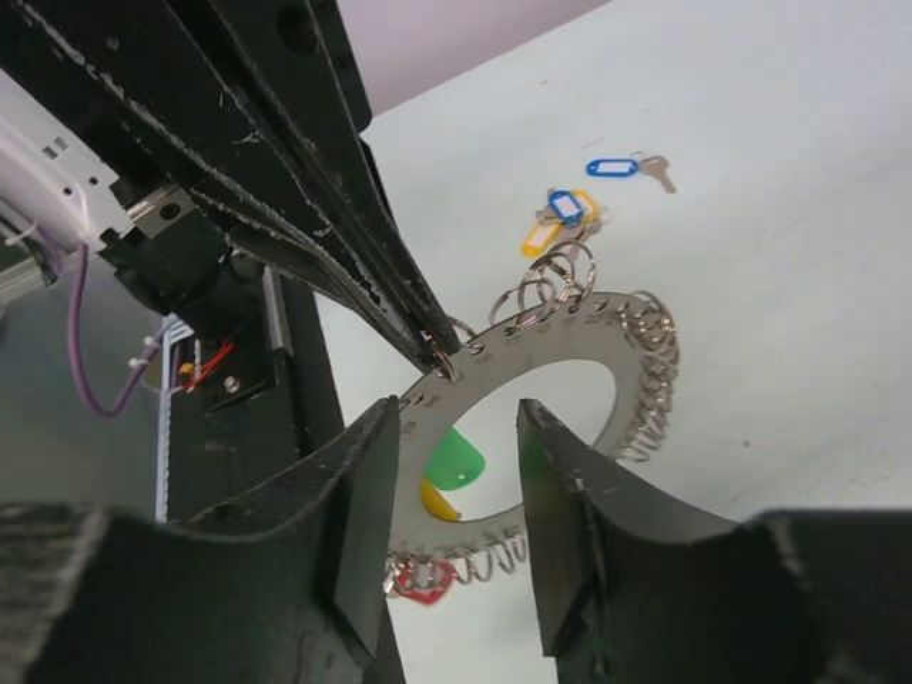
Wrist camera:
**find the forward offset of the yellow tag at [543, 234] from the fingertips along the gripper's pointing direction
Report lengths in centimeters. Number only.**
31.0

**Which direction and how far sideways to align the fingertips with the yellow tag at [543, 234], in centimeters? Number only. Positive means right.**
7.4

